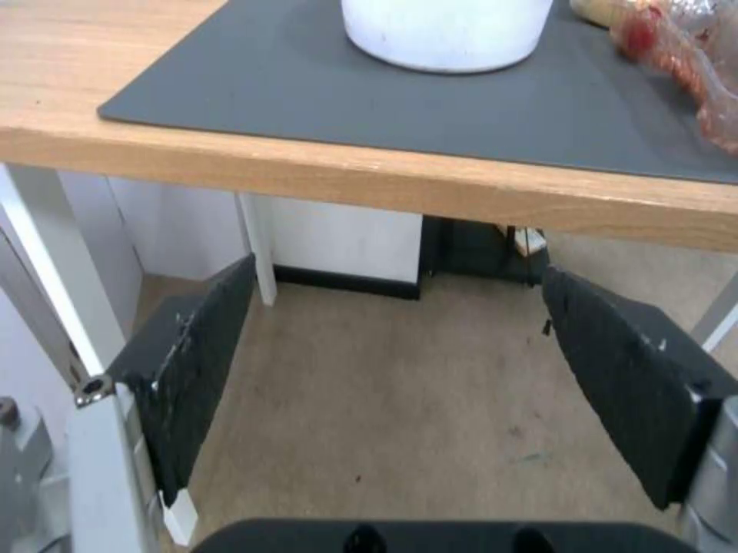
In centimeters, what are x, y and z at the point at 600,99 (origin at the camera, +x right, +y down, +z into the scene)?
(19.0, -10.9, 30.2)

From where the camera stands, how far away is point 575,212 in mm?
240

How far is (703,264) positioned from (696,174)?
4.849 ft

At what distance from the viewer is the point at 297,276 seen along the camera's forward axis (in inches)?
49.62

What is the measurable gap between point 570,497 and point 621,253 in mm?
802

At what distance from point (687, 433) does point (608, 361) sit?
23 mm

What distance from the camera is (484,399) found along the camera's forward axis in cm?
102.9

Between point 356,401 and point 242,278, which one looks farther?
point 356,401

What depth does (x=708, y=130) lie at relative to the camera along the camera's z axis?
0.242 meters

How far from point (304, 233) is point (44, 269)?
0.782 metres

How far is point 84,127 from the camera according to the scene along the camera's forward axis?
0.280 metres

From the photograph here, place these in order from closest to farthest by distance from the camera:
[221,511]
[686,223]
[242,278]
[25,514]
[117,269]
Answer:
[25,514], [242,278], [686,223], [221,511], [117,269]

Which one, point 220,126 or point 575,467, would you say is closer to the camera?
point 220,126

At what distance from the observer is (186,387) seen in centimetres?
8.5

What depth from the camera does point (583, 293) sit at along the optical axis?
10.5 cm

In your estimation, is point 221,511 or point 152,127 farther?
point 221,511

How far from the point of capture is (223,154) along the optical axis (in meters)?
0.265

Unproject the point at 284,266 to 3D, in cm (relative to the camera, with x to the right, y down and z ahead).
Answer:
(-28.1, -2.7, 126.1)

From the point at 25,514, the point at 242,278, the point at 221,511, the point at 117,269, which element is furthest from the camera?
the point at 117,269

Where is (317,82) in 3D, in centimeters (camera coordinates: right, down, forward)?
(-4.3, -12.5, 31.9)

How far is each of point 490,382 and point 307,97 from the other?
3.014 feet

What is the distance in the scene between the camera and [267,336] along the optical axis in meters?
1.153

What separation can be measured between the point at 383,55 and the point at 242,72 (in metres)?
0.125
